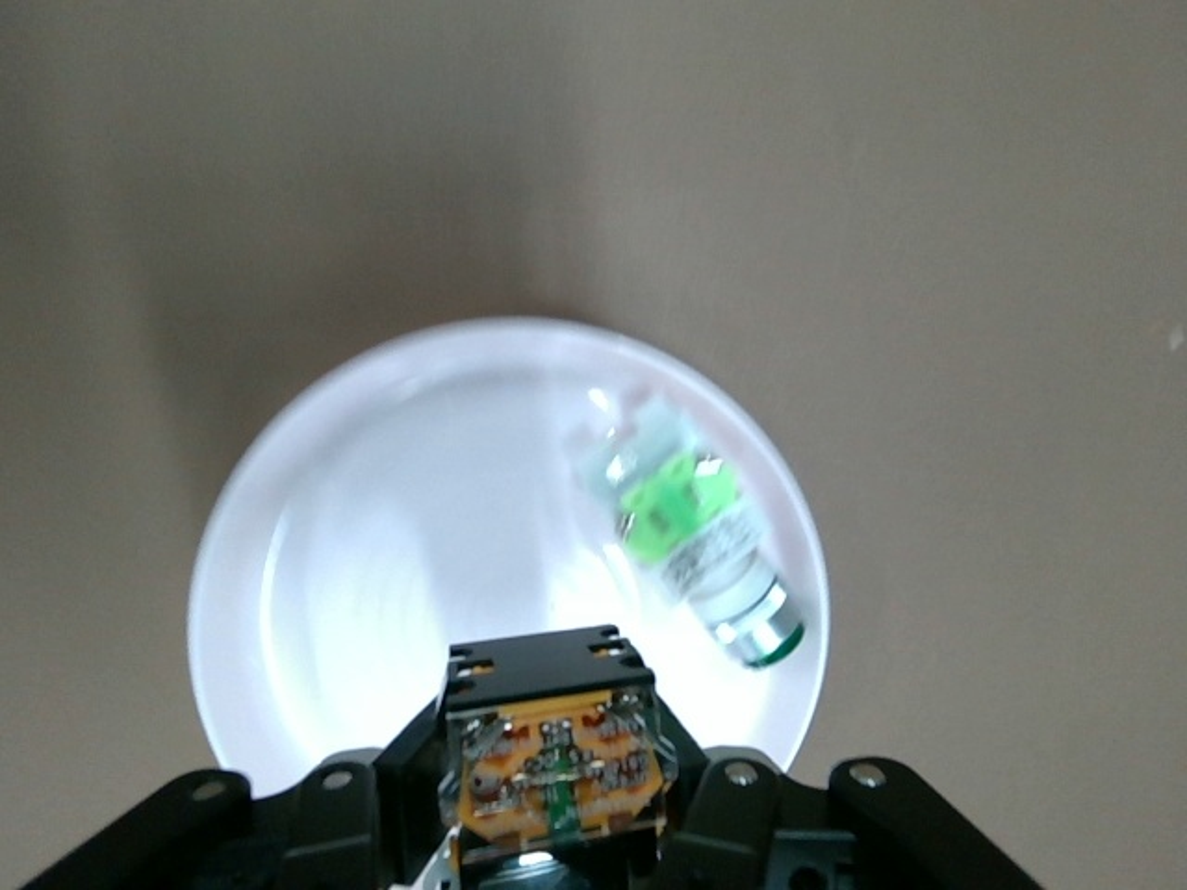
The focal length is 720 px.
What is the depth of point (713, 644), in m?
0.220
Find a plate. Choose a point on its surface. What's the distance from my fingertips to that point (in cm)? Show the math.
Where the fingertips would meet: pixel (550, 709), depth ≈ 16.4 cm
Plate: pixel (405, 518), depth ≈ 20.7 cm
Ahead = object depth − fingertip depth = 20.7 − 16.4 = 4.3 cm
Right of the fingertips ≈ -4.5 cm
Down from the fingertips ≈ -3.9 cm
Distance = √(ahead² + right² + down²) = √(4.3² + (-4.5)² + (-3.9)²) = 7.3 cm
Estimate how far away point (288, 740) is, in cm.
20.9
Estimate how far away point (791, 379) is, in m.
0.220
